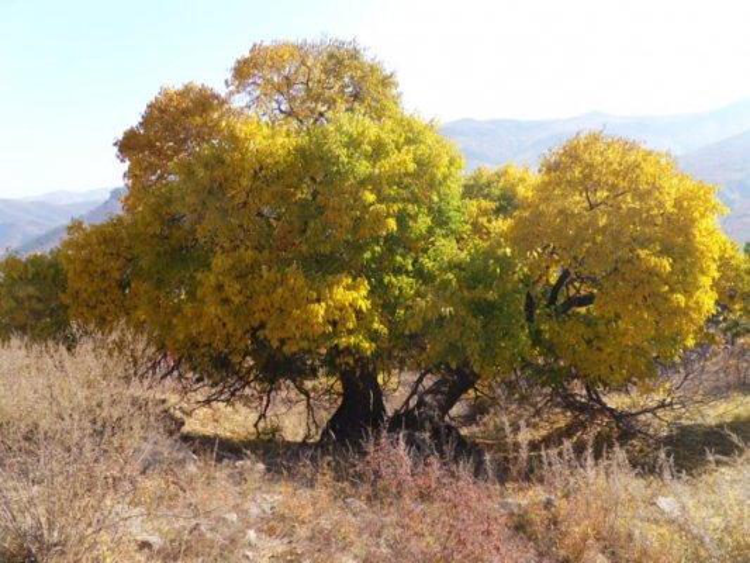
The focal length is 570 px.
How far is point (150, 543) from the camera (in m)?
6.520
